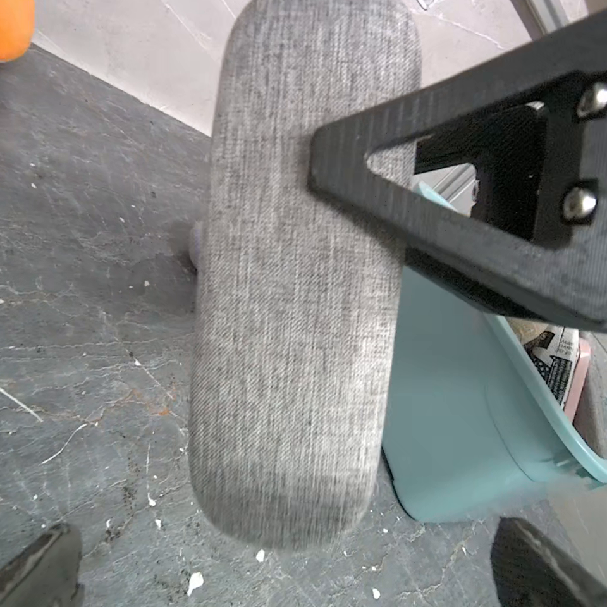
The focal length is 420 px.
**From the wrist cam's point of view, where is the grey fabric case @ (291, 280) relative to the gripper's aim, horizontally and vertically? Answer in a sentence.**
To point right at the grey fabric case, I need to shift 0.0 in to the right and 1.7 in up.

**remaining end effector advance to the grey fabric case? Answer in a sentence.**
Along the gripper's pointing direction, the grey fabric case lies ahead of the fingertips by 1.8 in.

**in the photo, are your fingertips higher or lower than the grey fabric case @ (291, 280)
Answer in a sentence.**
The fingertips are lower in the photo.

